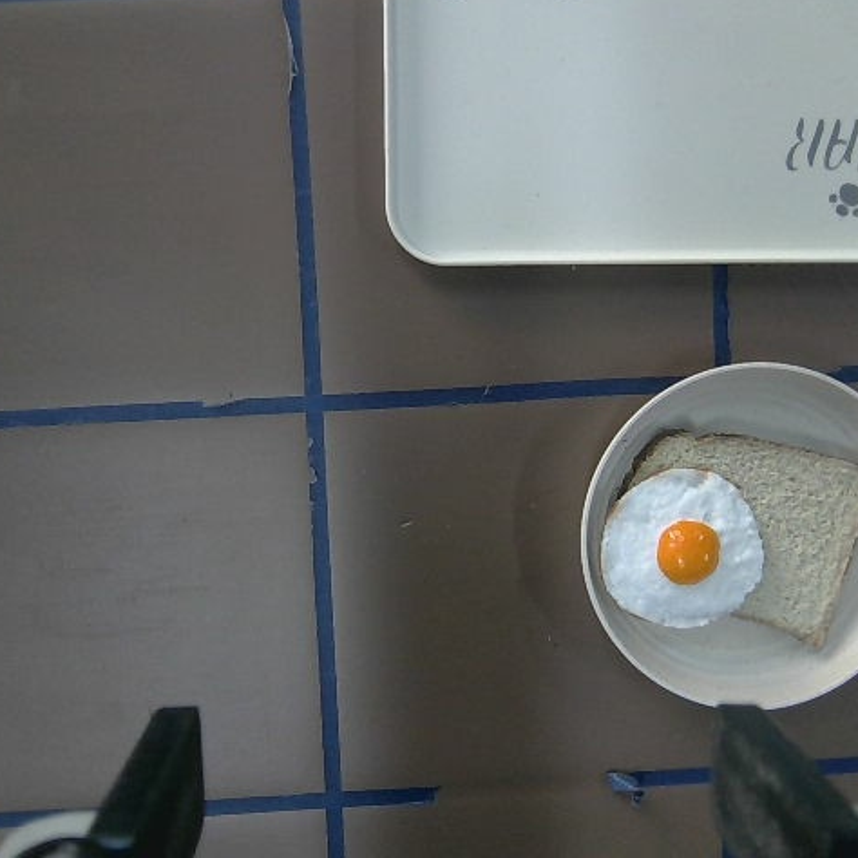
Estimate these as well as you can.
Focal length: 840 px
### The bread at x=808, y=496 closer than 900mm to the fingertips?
Yes

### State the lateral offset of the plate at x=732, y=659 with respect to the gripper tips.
192mm to the right

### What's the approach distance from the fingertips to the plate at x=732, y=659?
323mm

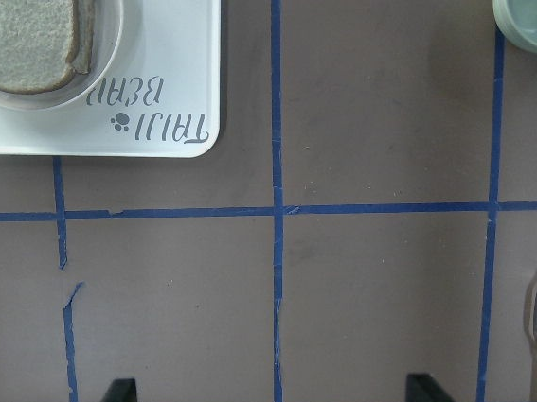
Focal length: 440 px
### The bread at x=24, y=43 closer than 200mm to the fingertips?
No

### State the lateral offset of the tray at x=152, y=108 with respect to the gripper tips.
103mm to the left

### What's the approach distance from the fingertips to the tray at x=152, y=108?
333mm

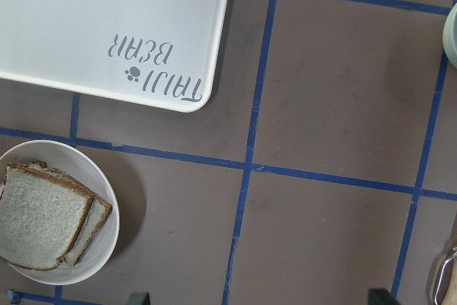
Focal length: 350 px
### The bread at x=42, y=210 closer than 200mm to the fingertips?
No

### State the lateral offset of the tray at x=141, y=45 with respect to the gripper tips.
132mm to the left

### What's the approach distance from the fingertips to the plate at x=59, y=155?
334mm

